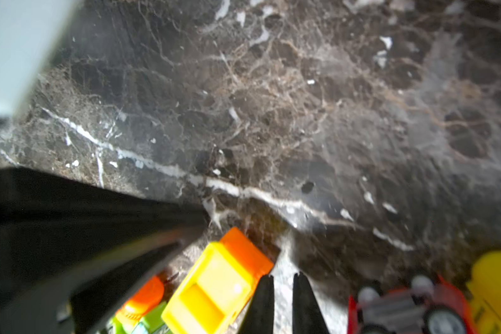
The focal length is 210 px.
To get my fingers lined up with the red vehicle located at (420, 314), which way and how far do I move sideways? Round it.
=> 0.05 meters right
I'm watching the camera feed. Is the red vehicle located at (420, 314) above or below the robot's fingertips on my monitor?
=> below
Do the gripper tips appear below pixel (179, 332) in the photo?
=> no
